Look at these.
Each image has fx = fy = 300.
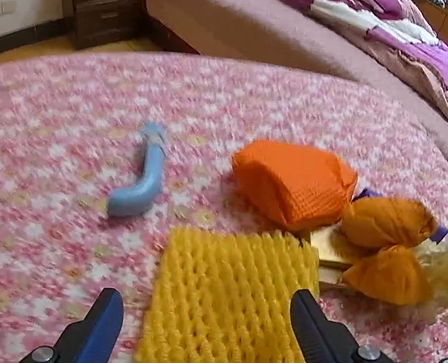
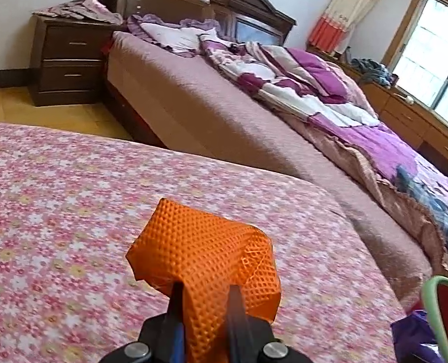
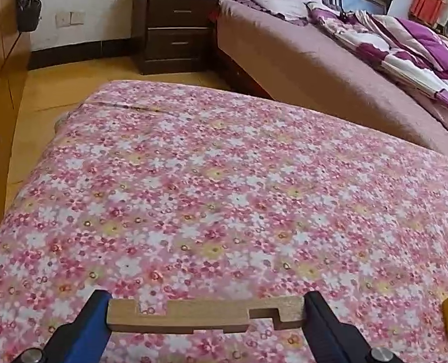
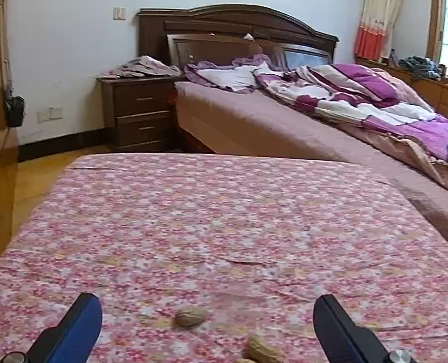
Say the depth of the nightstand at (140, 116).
around 182.4 cm

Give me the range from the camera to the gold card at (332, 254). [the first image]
around 16.2 cm

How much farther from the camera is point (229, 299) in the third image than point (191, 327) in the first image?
2.9 cm

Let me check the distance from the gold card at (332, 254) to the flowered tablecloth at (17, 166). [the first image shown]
around 21.8 cm

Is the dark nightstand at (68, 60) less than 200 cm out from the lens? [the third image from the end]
yes

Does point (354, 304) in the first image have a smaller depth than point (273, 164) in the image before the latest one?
yes

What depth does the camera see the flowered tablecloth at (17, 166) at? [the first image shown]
around 18.1 cm

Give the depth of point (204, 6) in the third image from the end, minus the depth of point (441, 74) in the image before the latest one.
76.7 cm

